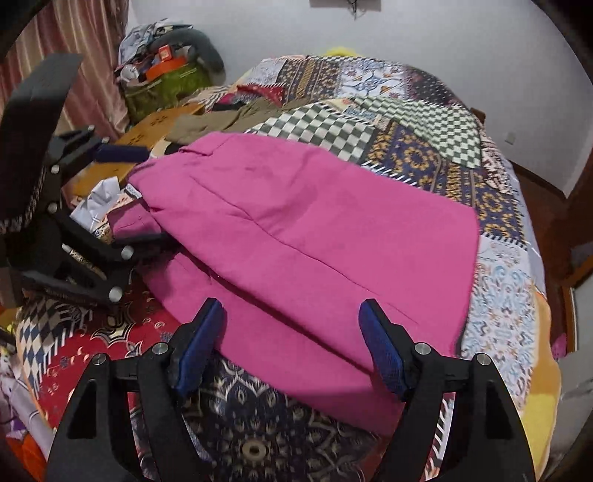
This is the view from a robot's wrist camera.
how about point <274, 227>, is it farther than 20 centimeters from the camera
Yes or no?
no

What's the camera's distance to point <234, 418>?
7.9 centimeters

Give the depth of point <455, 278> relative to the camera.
13.3 centimeters

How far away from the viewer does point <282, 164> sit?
20.2 centimeters

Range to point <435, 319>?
11.4 centimeters

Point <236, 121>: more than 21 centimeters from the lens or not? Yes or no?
yes

